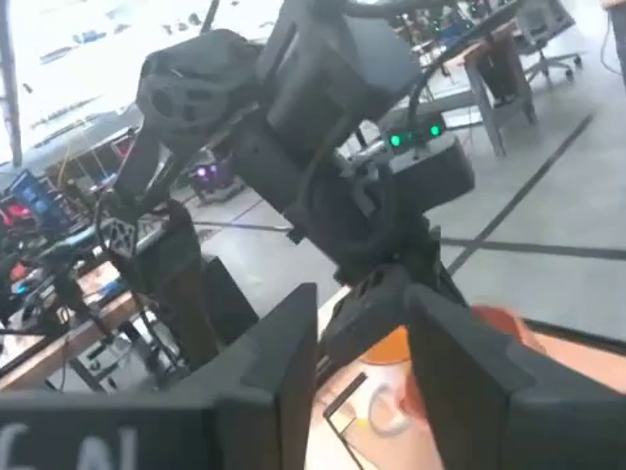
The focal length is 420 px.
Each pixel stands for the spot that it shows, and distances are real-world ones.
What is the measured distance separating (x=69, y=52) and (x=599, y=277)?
489.3cm

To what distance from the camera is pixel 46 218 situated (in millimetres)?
3080

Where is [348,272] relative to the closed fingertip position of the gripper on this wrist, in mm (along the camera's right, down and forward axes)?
(10, 6, 173)

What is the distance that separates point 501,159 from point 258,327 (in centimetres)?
358.1

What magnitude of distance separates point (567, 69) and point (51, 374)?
16.215 ft

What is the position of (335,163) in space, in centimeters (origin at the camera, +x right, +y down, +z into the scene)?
(1.5, -4.6, 27.4)

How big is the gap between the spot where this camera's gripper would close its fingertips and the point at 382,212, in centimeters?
17.1

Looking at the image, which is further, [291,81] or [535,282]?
[535,282]

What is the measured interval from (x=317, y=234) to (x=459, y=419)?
20.8 cm

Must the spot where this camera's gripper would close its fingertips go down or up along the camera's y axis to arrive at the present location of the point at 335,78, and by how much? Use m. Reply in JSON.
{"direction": "up", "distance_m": 0.097}

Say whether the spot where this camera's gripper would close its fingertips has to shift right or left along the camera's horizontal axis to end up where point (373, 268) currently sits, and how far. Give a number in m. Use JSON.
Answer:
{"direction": "right", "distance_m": 0.025}

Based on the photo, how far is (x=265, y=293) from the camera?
128.85 inches

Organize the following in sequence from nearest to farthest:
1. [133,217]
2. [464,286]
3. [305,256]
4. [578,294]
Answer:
[133,217]
[578,294]
[464,286]
[305,256]

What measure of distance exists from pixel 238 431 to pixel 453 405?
48mm

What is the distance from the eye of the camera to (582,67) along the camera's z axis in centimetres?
418.0

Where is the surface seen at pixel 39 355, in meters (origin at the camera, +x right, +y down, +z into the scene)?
(-1.035, 0.457, 1.636)

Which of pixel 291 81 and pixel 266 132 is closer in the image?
pixel 291 81

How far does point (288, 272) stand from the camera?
3408 millimetres

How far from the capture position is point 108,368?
2.915 m

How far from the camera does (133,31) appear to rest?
458.9 centimetres

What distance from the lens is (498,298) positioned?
1956mm

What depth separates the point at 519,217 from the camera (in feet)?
8.094

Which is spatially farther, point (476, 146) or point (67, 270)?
point (476, 146)

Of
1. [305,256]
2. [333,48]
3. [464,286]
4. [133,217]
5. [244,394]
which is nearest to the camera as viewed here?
[244,394]

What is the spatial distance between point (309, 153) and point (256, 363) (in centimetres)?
20.7

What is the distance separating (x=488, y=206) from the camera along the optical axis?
108.60 inches

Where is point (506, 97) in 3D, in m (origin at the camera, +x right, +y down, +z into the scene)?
(1.745, -1.239, 3.765)
